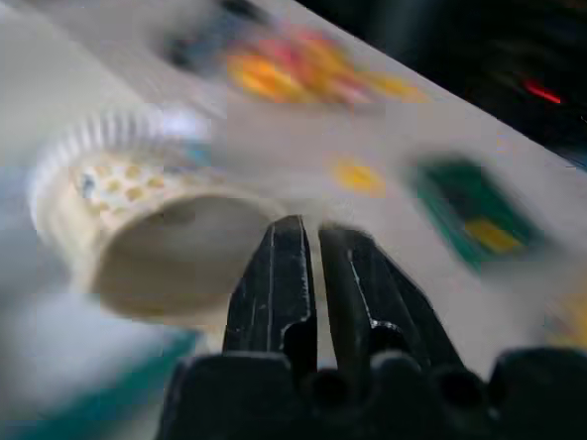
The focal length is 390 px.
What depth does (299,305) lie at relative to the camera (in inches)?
2.61

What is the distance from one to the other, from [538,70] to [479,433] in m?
1.028

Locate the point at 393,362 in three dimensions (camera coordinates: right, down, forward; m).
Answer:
(0.015, 0.022, 0.061)

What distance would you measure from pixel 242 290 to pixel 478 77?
3.262 feet

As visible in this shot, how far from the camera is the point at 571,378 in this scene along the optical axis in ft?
0.183

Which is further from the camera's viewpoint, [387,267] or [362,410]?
[387,267]

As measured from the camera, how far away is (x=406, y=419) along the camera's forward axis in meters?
0.053

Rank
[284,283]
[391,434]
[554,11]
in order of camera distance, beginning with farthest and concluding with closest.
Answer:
1. [554,11]
2. [284,283]
3. [391,434]

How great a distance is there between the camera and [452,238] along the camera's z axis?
1.233 feet

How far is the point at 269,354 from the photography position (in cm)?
6.1

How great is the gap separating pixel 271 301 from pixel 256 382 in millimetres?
14

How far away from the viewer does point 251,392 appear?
5.5 centimetres

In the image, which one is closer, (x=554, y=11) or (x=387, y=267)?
(x=387, y=267)

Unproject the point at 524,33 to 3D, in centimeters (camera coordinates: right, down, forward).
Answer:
(50.5, -41.0, 85.2)

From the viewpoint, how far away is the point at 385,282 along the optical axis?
2.88 inches

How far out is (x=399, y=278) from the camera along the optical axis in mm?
74

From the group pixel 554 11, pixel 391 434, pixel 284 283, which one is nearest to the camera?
pixel 391 434

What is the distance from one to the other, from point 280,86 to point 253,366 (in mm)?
437

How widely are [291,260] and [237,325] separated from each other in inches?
0.67

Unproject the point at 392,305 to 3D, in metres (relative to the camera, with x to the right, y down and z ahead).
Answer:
(0.017, 0.015, 0.069)

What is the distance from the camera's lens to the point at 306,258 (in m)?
0.078

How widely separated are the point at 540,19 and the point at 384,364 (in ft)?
3.397
